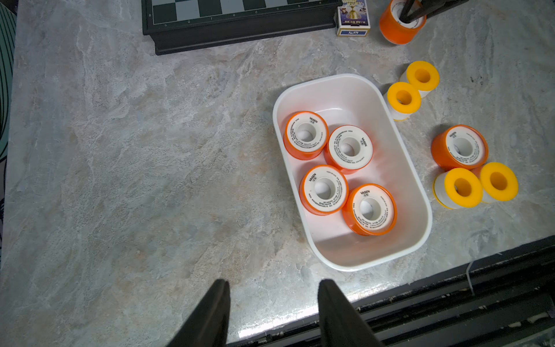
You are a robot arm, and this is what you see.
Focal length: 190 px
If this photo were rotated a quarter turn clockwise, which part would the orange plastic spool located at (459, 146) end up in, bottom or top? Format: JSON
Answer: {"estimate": "bottom"}
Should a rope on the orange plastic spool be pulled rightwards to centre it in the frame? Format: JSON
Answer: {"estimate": "no"}
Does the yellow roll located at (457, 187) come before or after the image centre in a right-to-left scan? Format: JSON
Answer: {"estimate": "before"}
